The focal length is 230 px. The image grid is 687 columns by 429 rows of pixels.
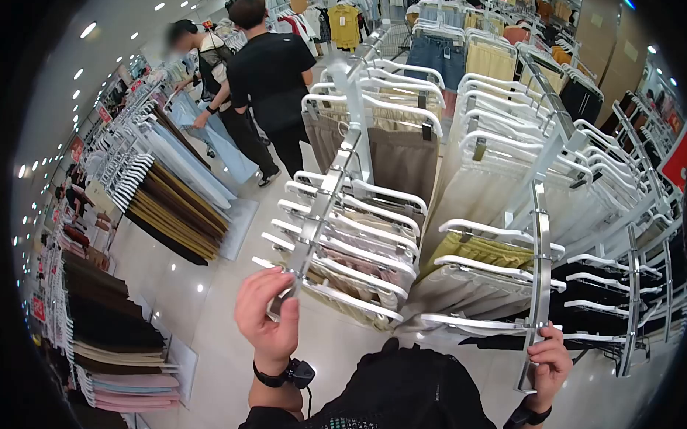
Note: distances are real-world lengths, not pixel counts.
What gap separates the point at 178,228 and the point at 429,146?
4.996 ft

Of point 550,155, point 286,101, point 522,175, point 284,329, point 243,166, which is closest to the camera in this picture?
point 284,329

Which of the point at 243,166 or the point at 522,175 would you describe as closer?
the point at 522,175

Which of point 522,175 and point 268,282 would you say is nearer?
point 268,282

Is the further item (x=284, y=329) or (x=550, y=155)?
(x=550, y=155)

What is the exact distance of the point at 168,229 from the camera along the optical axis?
1177 mm

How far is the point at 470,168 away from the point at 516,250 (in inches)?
9.32

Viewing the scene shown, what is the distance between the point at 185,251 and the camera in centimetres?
134.7

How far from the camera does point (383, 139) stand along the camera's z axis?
0.517m

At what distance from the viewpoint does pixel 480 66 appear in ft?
3.613

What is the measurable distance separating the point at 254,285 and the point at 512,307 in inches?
30.09

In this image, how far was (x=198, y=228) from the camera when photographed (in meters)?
1.362

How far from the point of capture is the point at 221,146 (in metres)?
1.378

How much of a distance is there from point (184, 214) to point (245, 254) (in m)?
0.663

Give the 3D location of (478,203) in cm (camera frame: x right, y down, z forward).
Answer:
(36.4, -3.1, 53.4)

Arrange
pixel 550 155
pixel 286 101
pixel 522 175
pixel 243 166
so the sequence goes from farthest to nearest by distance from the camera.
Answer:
pixel 243 166 > pixel 286 101 > pixel 522 175 > pixel 550 155

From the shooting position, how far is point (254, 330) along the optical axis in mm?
233

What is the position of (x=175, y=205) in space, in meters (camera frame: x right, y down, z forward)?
(-1.083, -0.060, 1.166)

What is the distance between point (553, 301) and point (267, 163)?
2248 mm

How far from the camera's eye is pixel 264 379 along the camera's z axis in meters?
0.268

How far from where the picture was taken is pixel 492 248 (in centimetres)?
45.2

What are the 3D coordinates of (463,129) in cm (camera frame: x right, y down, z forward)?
(27.9, -20.2, 45.1)

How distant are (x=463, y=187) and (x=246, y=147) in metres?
1.653
